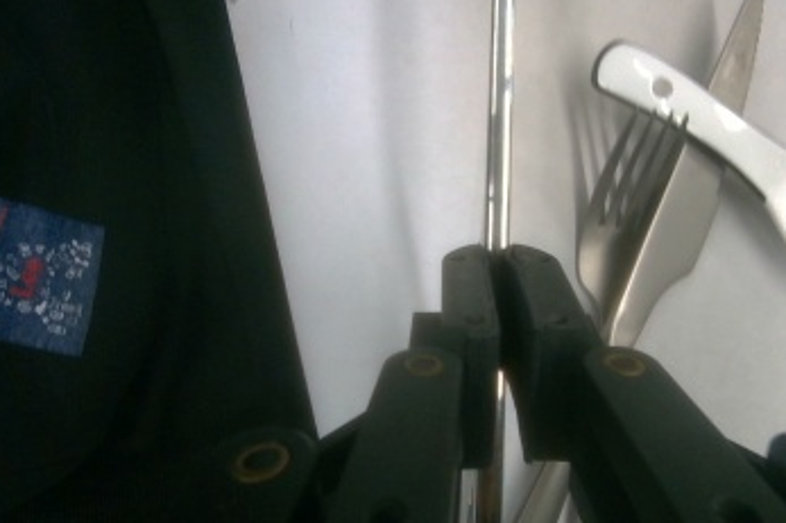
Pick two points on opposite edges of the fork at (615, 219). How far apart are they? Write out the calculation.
True size ~ 1.9 cm
Endpoints: (588, 210), (646, 230)
Size in pixels = sqrt((646 - 588)**2 + (230 - 210)**2) = 61 px
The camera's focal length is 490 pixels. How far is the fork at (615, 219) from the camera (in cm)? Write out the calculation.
Distance = focal length * true size / size in pixels = 490 * 1.9 / 61 = 15.3 cm
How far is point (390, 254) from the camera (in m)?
0.160
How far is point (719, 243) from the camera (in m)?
0.173
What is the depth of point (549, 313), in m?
0.075
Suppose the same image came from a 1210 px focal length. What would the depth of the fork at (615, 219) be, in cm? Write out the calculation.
Distance = focal length * true size / size in pixels = 1210 * 1.9 / 61 = 37.7 cm
